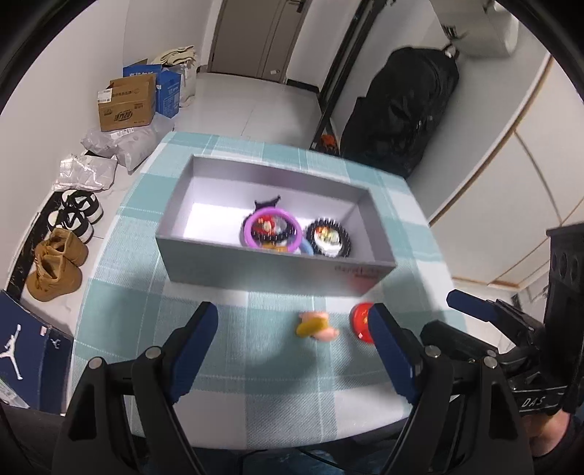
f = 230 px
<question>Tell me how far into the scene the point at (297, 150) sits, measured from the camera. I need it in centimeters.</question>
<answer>34.9 cm.</answer>
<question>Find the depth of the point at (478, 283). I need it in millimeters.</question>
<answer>The camera is 826 mm from the point at (478, 283).</answer>
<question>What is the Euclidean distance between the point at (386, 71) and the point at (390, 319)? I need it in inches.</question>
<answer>It's about 24.9 in.</answer>
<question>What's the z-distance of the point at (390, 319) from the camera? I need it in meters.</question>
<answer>Roughly 0.092 m.</answer>
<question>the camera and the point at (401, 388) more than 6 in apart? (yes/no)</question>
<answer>no</answer>
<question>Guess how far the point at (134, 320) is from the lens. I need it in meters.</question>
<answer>Close to 0.141 m.</answer>
